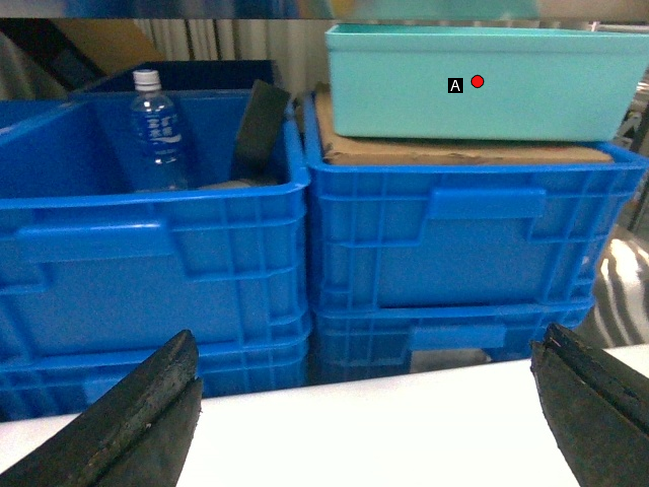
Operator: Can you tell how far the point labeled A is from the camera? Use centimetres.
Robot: approx. 39.4cm
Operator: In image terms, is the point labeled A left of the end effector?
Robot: no
